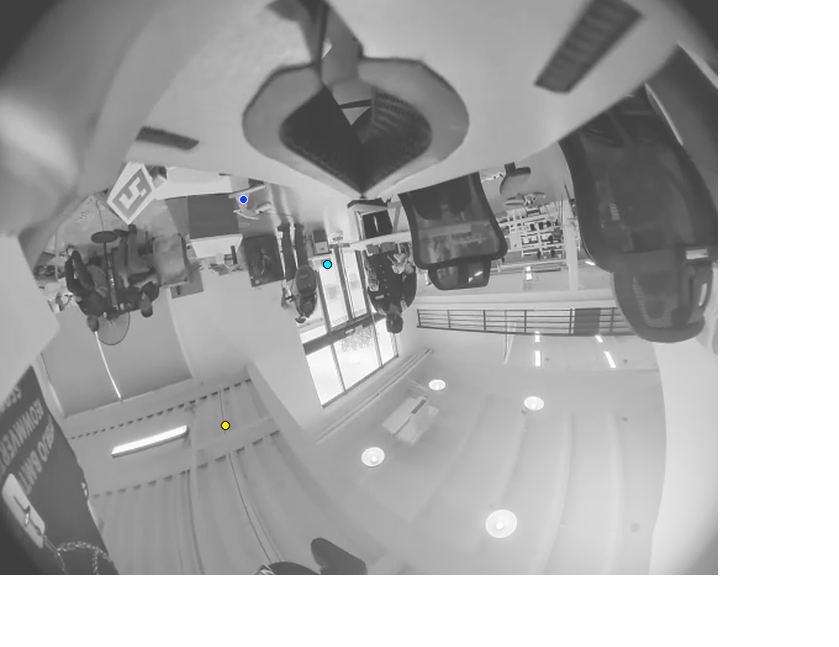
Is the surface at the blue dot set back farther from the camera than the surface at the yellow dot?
no
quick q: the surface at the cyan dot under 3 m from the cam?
no
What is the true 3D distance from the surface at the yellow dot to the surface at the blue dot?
3.04 m
